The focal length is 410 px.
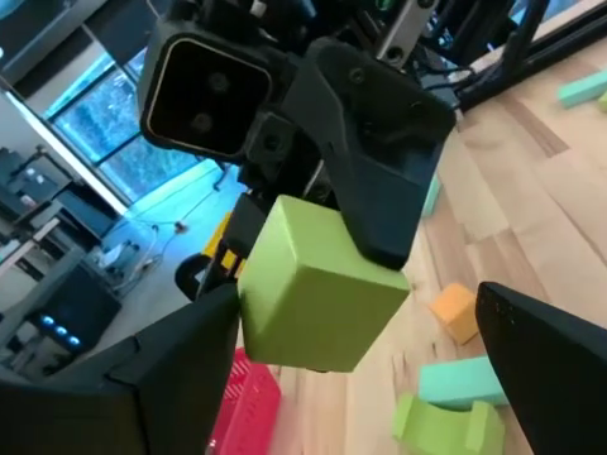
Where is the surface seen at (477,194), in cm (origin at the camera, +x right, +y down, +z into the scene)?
(19.2, -3.7, 44.4)

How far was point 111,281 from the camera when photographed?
366.2 cm

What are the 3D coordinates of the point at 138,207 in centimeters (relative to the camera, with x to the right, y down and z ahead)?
(-203.4, -24.1, 513.7)

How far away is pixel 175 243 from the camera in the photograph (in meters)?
3.766

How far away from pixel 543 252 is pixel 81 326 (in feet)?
11.121

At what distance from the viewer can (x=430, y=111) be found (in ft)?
0.479

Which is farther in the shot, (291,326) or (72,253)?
(72,253)

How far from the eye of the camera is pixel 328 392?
356 mm

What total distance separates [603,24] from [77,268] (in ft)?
11.631

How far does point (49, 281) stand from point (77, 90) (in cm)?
245.1

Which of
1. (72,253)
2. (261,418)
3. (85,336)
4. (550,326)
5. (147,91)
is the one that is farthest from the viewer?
(72,253)

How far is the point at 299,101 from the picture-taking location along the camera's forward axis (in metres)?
0.151

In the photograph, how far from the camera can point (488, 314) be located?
0.099 meters

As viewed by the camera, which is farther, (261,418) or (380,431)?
(261,418)

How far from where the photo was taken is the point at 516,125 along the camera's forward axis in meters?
0.500

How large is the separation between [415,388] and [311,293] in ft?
0.832

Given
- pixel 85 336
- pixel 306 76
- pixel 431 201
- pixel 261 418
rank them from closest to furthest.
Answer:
pixel 306 76
pixel 261 418
pixel 431 201
pixel 85 336

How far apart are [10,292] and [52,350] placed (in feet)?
1.951

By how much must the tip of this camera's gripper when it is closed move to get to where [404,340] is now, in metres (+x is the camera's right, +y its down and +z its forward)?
(0.072, 0.078, 0.241)

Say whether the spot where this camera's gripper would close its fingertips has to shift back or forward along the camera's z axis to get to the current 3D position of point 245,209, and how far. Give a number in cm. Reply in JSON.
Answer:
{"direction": "forward", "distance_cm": 8.7}

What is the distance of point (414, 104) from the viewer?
0.144 m

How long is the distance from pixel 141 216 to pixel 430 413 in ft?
16.723

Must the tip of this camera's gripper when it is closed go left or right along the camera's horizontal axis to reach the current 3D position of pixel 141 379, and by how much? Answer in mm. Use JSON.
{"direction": "left", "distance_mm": 39}

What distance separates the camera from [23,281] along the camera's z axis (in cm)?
346.1

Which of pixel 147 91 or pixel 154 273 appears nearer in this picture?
pixel 147 91

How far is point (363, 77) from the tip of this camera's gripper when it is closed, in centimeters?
7.9

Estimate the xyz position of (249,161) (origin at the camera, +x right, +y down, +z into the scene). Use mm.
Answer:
(-24, -30, 185)
